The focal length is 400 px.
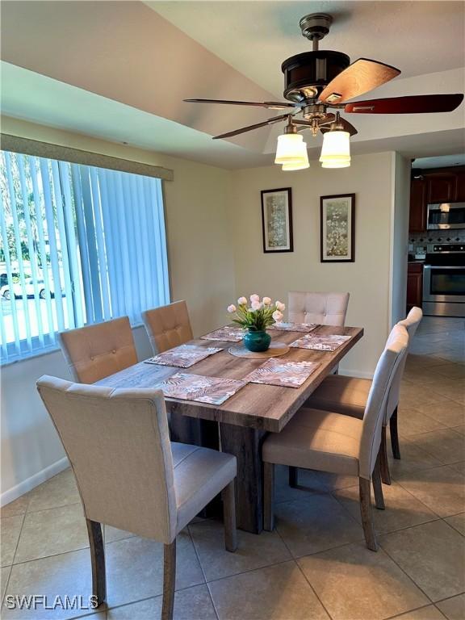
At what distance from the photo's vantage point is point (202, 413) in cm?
167

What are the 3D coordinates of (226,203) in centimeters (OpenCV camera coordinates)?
(-7, -120, 448)

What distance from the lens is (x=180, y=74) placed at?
2.22 m

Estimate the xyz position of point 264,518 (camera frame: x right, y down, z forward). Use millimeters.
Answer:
(160, 1046, 2000)

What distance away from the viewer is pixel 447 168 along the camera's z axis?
21.4ft

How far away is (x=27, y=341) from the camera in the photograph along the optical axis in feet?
7.98

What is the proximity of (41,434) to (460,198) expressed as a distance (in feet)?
22.0

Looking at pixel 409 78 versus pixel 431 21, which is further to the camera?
pixel 409 78

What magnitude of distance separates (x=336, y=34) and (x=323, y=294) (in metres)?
1.77

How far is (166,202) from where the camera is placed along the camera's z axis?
359cm

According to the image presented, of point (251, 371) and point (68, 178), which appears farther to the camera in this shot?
point (68, 178)

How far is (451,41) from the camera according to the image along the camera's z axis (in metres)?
2.22

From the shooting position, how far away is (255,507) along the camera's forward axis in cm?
197

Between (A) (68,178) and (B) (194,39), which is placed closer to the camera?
(B) (194,39)

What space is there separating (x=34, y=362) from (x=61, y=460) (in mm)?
711

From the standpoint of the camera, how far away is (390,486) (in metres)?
2.32

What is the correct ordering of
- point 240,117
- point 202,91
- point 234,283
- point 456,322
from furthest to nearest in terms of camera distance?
point 456,322
point 234,283
point 240,117
point 202,91

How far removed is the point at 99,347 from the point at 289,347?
1.15m

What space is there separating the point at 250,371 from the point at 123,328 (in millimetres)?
930

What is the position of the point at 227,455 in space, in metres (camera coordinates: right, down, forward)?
(-0.02, 0.67, 1.82)

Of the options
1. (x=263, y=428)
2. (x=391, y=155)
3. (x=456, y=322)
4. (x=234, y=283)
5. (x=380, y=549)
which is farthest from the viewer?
(x=456, y=322)

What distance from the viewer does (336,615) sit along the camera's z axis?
60.5 inches

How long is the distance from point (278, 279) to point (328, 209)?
932 mm
